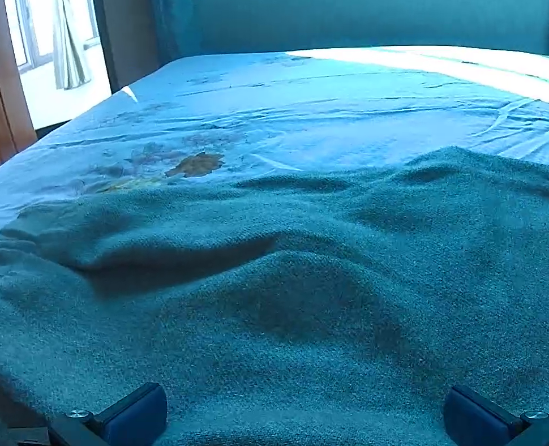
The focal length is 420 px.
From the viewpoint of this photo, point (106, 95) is 3110 millimeters away.
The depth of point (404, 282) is 184 millimeters.
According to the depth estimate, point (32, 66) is 3179 millimeters from the camera.
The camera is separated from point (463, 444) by 103 millimeters.
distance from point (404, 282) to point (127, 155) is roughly 381 millimeters
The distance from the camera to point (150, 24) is 1539 millimeters.
